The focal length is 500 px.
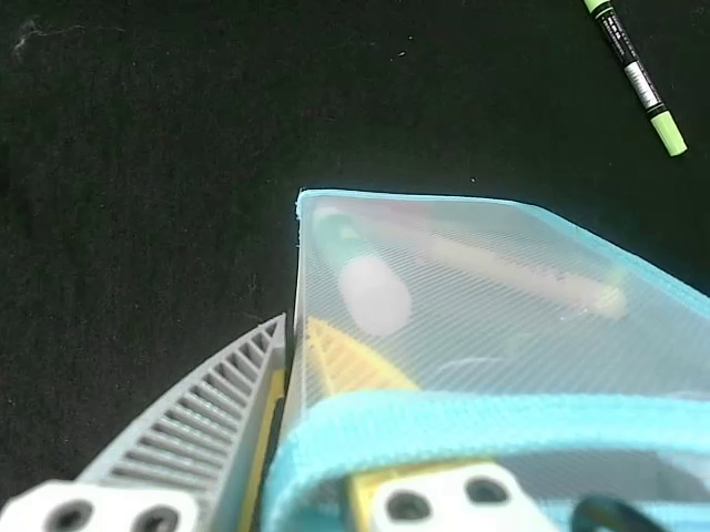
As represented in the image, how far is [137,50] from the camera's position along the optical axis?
33.9 centimetres

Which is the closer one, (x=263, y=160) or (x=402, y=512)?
(x=402, y=512)

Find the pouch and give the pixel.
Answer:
[477,321]

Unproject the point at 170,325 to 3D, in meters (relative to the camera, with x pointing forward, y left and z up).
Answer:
(0.327, 0.111, -0.043)

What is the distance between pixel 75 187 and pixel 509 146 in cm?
28.7

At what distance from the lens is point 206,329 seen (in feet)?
1.074

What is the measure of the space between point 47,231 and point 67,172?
0.040 m

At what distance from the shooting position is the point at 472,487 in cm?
7.3

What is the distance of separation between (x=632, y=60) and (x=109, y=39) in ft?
1.150

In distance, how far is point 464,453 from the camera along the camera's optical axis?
0.080m

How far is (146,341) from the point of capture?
1.066 feet

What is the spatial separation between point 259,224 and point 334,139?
0.251 feet

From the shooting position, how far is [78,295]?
327 millimetres

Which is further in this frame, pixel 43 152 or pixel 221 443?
pixel 43 152

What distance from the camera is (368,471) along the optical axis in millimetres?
77

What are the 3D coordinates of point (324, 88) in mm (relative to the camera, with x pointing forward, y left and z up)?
(342, 12, 116)

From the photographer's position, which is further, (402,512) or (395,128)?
(395,128)

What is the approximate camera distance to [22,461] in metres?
0.313
